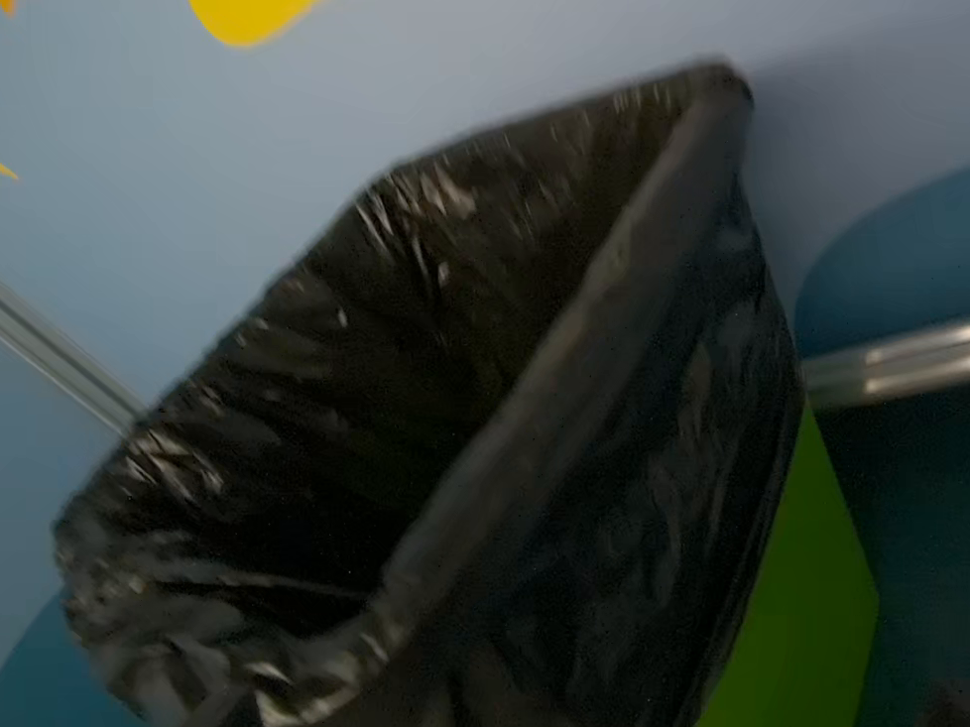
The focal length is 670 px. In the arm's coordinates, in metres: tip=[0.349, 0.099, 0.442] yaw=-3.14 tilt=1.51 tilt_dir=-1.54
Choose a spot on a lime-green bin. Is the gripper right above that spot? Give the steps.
Lime-green bin: pixel (776, 716)
Where the gripper would land: below the picture
Error right in the picture ≈ -0.018 m
Error up in the picture ≈ 0.150 m
Picture right, in the arm's axes = (cos(yaw), sin(yaw)) = (cos(-3.14), sin(-3.14)) = (-1.000, -0.002)
Picture up, in the arm's axes = (-sin(yaw), cos(yaw)) = (0.002, -1.000)
Move = error right · picture right + error up · picture up = -0.018 · (-1.000, -0.002) + 0.150 · (0.002, -1.000) = (0.018, -0.150) m
Target = tip + move = (0.349, 0.099) + (0.018, -0.150) = (0.367, -0.051) m
Distance to move = √(0.018² + (-0.150)²) = 0.151 m
Lined up (within 0.02 m)? 0.151 ≥ 0.02, so no
